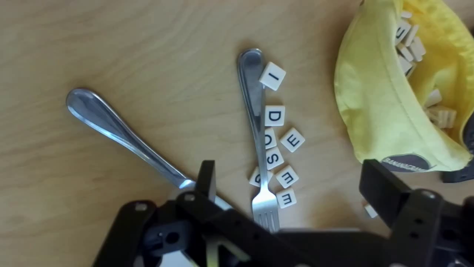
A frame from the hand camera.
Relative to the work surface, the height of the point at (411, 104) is 52 millimeters.
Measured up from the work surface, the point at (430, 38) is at 20 millimeters.
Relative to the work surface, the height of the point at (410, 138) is 45 millimeters.
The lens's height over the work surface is 235 millimeters.
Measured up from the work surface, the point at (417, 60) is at 17 millimeters.
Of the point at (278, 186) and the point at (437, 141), the point at (278, 186) is lower.
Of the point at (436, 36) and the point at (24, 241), the point at (24, 241) is lower.
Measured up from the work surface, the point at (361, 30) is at 29 millimeters.
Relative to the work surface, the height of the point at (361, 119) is 23 millimeters.
